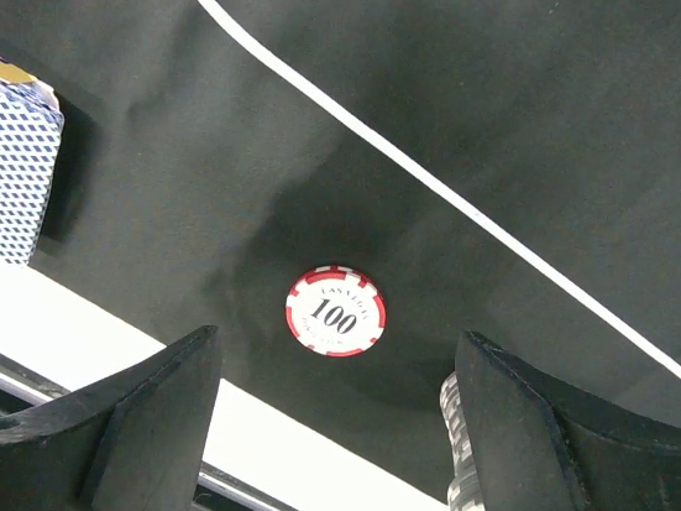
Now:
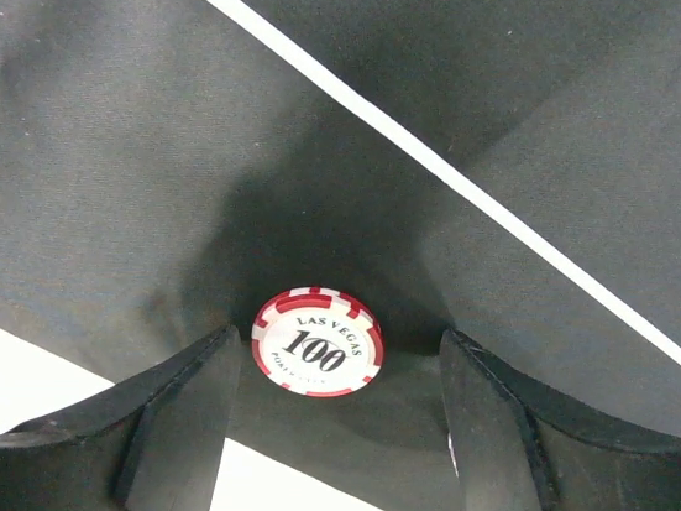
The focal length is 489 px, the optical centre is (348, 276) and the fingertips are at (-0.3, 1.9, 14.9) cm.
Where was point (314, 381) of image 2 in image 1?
[332, 342]
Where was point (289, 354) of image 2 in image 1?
[314, 319]
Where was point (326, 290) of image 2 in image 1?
[343, 267]
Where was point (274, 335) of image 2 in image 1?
[304, 303]
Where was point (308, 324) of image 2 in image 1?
[329, 293]
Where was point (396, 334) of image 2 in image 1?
[396, 303]
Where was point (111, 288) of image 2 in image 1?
[183, 270]
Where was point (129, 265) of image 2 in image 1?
[198, 251]
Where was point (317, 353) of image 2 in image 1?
[335, 317]
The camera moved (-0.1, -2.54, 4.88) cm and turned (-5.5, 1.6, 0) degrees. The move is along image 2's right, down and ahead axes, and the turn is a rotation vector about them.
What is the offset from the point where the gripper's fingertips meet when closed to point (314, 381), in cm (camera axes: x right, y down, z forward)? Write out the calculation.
In image 1: (332, 342)
Lens distortion: small
Without the rotation = (332, 342) rotated by (5.5, -1.6, 0) degrees = (318, 295)
Disparity in y = 295 - 381 = -86 px
Pixels from centre = 295 - 276 = 19 px
Depth = (focal length * move down - pixels from centre * move ahead) / disparity = (489 * (-2.54) - 19 * 4.88) / (-86) = (-1242.06 - 92.72) / (-86) = -1334.78 / (-86) = 15.5 cm
Right of the camera = (x - centre x) * depth / focal length = (314 - 348) * 15.5 / 489 = -1.1 cm
Down from the camera = (y - centre y) * depth / focal length = (381 - 276) * 15.5 / 489 = 3.3 cm
From the fingertips = (right, down, depth) - fingertips = (-1.1, 3.3, 15.5) - (-0.3, 1.9, 14.9) = (-0.8, 1.4, 0.6) cm
Between the fingers? maybe
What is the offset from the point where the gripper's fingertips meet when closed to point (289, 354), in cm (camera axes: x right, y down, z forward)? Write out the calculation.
In image 1: (314, 319)
Lens distortion: small
Without the rotation = (314, 319) rotated by (5.5, -1.6, 0) degrees = (300, 272)
Disparity in y = 272 - 354 = -82 px
Pixels from centre = 272 - 276 = -4 px
Depth = (focal length * move down - pixels from centre * move ahead) / disparity = (489 * (-2.54) - (-4) * 4.88) / (-82) = (-1242.06 - (-19.52)) / (-82) = -1222.54 / (-82) = 14.9 cm
Right of the camera = (x - centre x) * depth / focal length = (289 - 348) * 14.9 / 489 = -1.8 cm
Down from the camera = (y - centre y) * depth / focal length = (354 - 276) * 14.9 / 489 = 2.4 cm
From the fingertips = (right, down, depth) - fingertips = (-1.8, 2.4, 14.9) - (-0.3, 1.9, 14.9) = (-1.5, 0.5, 0.0) cm
Between the fingers? yes
